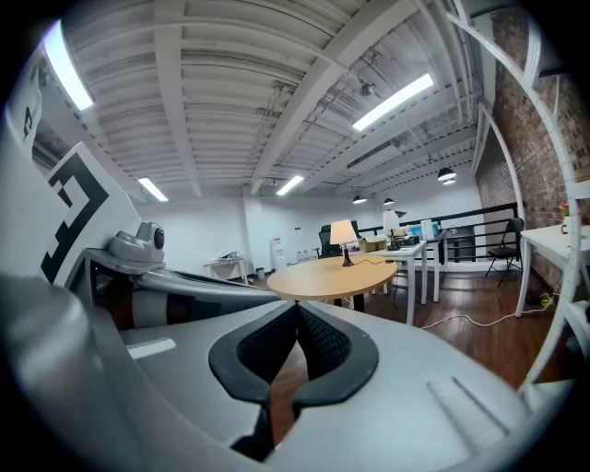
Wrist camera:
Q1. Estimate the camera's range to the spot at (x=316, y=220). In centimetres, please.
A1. approx. 554.5 centimetres

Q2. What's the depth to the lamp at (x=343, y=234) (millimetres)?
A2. approx. 1015 millimetres

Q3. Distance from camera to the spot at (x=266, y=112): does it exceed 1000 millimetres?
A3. yep

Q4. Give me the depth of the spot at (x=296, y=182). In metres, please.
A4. approx. 3.311 metres

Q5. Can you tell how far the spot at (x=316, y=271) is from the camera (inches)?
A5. approx. 43.2 inches

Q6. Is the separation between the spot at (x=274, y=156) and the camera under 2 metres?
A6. nope

